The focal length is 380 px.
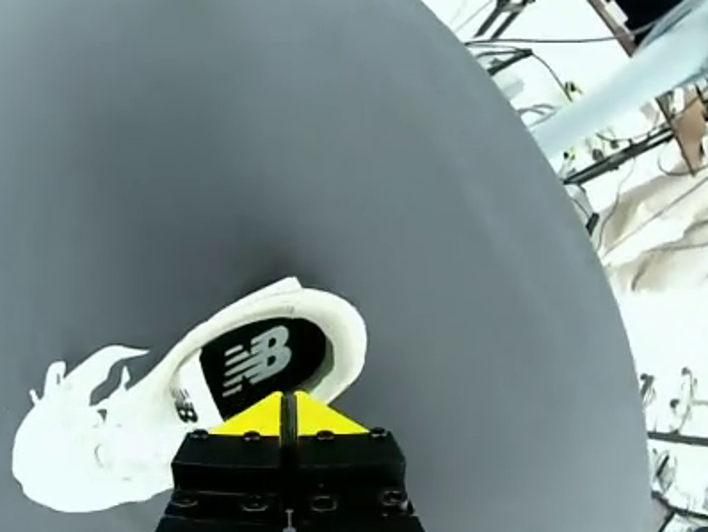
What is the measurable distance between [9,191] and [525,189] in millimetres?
518

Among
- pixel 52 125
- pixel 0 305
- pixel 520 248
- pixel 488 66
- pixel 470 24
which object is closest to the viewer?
pixel 0 305

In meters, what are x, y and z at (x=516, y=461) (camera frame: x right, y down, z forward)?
(0.179, 0.204, 0.333)

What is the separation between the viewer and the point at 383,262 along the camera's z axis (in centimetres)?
31.6

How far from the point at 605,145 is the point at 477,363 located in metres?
1.80

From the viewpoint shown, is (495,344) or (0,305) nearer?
(0,305)

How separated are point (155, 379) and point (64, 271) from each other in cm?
15.7

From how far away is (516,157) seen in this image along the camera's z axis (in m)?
0.38

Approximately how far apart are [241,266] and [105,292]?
0.11 metres

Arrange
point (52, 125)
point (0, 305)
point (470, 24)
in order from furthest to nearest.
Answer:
point (470, 24) → point (52, 125) → point (0, 305)

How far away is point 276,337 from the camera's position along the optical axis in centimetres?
24.4

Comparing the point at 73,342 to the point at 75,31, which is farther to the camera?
the point at 75,31

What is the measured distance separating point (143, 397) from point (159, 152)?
8.15 inches

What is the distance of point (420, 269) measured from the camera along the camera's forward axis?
325 millimetres

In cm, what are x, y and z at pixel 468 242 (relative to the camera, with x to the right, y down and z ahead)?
(10.9, -2.1, 34.4)

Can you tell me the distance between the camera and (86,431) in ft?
0.55

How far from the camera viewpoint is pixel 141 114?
273 mm

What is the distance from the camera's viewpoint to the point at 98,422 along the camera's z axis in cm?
16.9

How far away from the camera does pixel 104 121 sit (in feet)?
0.86

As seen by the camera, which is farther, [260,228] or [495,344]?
[495,344]

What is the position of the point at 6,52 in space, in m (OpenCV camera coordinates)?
(-0.379, -0.244, 0.231)

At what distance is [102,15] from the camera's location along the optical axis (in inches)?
10.68

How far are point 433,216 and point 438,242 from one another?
0.081 ft
